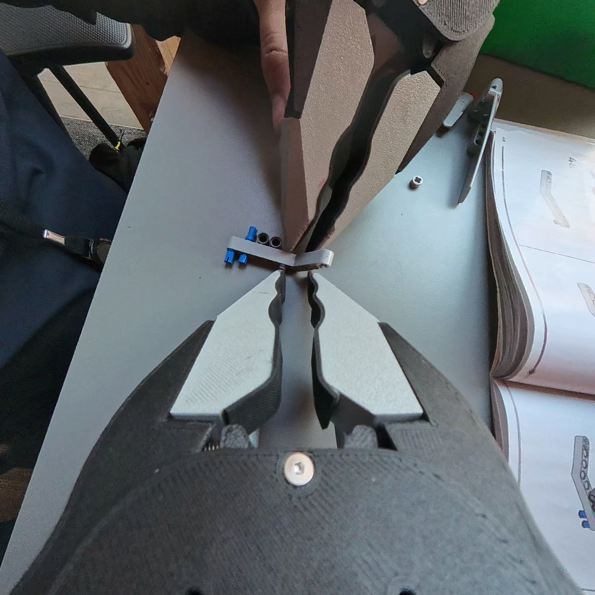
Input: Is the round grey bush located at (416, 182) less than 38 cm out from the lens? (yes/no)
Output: yes
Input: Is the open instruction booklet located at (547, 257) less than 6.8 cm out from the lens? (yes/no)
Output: no
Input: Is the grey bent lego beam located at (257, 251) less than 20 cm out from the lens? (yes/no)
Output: yes
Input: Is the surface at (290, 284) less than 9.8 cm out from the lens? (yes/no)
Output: no
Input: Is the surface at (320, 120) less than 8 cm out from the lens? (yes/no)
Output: no
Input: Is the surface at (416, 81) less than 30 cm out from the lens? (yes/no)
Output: yes
